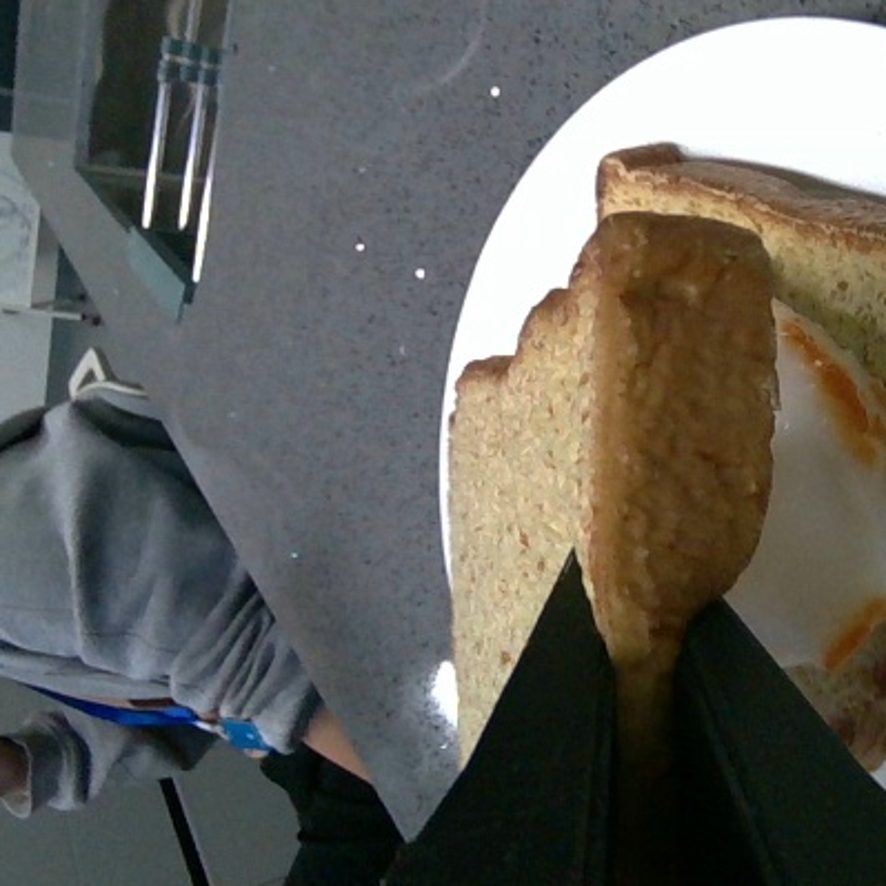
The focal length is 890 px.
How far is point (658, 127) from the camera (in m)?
0.23
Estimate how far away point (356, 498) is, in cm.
43.4
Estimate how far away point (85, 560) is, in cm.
75.8
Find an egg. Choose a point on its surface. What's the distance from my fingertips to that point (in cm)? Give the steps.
Where the fingertips would meet: pixel (599, 562), depth ≈ 10.0 cm
Egg: pixel (822, 580), depth ≈ 16.8 cm
Forward = object depth - fingertip depth = 16.8 - 10.0 = 6.8 cm
Right of the fingertips ≈ 4.8 cm
Down from the fingertips ≈ 1.9 cm
Straight-line distance = √(forward² + right² + down²) = √(6.8² + 4.8² + 1.9²) = 8.5 cm
